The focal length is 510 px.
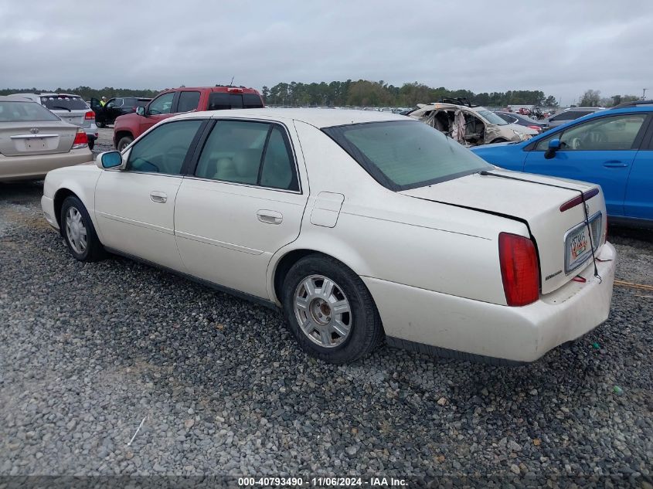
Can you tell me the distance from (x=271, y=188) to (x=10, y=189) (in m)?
7.26

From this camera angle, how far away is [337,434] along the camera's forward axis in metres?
2.54

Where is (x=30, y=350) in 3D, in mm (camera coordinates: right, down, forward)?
(-1872, 669, 3254)

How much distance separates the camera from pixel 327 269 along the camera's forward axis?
115 inches

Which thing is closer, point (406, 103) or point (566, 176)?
point (566, 176)

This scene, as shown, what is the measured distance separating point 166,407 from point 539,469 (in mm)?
1858

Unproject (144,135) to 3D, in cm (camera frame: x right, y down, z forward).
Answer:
(-152, -91, 431)

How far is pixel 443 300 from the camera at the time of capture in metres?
2.55

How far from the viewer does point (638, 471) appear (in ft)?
7.48

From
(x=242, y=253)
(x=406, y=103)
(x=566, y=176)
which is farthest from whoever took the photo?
(x=406, y=103)

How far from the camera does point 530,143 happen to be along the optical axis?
6.25 metres

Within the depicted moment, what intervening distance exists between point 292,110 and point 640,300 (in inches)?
120

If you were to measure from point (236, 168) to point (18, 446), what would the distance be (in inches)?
79.5

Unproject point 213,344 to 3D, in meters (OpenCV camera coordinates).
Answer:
(-0.74, 0.66, 3.38)

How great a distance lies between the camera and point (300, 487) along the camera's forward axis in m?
2.22

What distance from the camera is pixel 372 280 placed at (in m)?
2.74

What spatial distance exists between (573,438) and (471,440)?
49 centimetres

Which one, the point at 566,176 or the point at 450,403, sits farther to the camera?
the point at 566,176

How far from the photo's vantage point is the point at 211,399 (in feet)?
9.20

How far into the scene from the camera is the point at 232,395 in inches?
112

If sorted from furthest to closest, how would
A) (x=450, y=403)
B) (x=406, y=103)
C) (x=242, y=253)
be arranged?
(x=406, y=103), (x=242, y=253), (x=450, y=403)

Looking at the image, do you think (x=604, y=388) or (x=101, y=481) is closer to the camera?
(x=101, y=481)

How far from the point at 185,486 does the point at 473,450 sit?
1316mm
